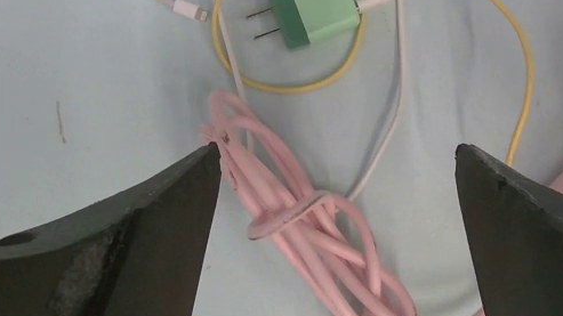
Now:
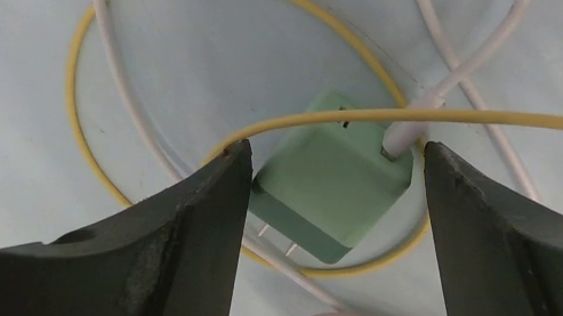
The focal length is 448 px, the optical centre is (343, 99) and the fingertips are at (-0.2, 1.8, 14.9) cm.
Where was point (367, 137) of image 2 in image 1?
out of view
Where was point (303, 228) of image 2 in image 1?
[290, 15]
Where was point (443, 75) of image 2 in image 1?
out of view
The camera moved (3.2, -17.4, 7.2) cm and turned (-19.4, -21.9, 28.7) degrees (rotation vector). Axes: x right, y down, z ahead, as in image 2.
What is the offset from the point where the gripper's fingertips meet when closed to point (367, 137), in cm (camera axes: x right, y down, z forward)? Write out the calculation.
Match in image 1: out of view, so can't triangulate
Depth ≈ 13.7 cm
Right of the camera = (x - centre x) · depth / focal length = (367 - 343) · 13.7 / 448 = 0.7 cm
Down from the camera = (y - centre y) · depth / focal length = (137 - 99) · 13.7 / 448 = 1.2 cm
Offset = (right, down, depth) - fingertips = (0.7, 1.2, 13.7) - (-0.2, 1.8, 14.9) = (0.9, -0.6, -1.2) cm
Between the fingers? maybe
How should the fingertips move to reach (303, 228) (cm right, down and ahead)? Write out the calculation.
Match in image 1: (290, 15)
Lens distortion: small
Corrected for the turn = (290, 15) rotated by (19.4, 21.9, -28.7) degrees = (381, -159)
Shift in y = -159 - 228 = -387 px
Pixels from centre = -159 - 99 = -258 px
Depth = (focal length · move down - pixels from centre · move ahead) / shift = (448 · (-17.4) - (-258) · 7.2) / (-387) = (-7795.2 - (-1857.6)) / (-387) = -5937.6 / (-387) = 15.3 cm
Right of the camera = (x - centre x) · depth / focal length = (303 - 343) · 15.3 / 448 = -1.4 cm
Down from the camera = (y - centre y) · depth / focal length = (228 - 99) · 15.3 / 448 = 4.4 cm
Offset = (right, down, depth) - fingertips = (-1.4, 4.4, 15.3) - (-0.2, 1.8, 14.9) = (-1.2, 2.6, 0.4) cm
Between the fingers? no
